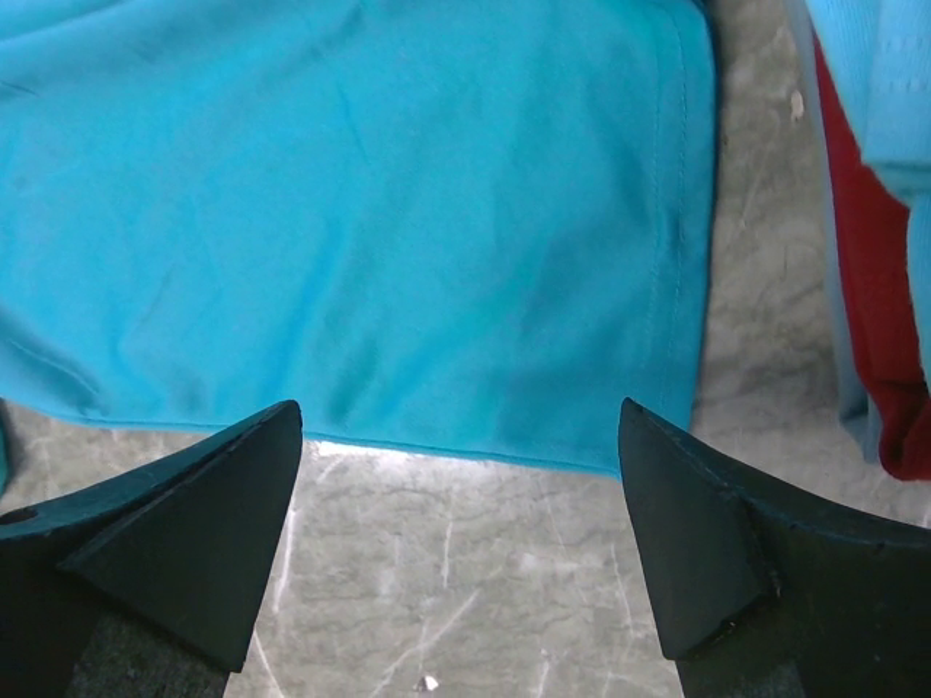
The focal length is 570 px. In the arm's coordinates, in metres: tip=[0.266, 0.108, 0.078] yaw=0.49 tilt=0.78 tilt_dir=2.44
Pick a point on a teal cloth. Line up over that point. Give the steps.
Teal cloth: at (418, 218)
Going straight down, the gripper lands at: (525, 368)
Error right in the image ~ -0.042 m
Error up in the image ~ 0.054 m
Image right, in the arm's axes = (cos(yaw), sin(yaw)) = (cos(0.49), sin(0.49)) = (0.882, 0.471)
Image up, in the arm's axes = (-sin(yaw), cos(yaw)) = (-0.471, 0.882)
Move = error right * image right + error up * image up = -0.042 * (0.882, 0.471) + 0.054 * (-0.471, 0.882) = (-0.062, 0.028) m
Target = tip + move = (0.266, 0.108) + (-0.062, 0.028) = (0.204, 0.136) m
Distance to move = sqrt((-0.062)**2 + 0.028**2) = 0.068 m
Lined up before the move (within 0.02 m)? 0.068 >= 0.02, so no
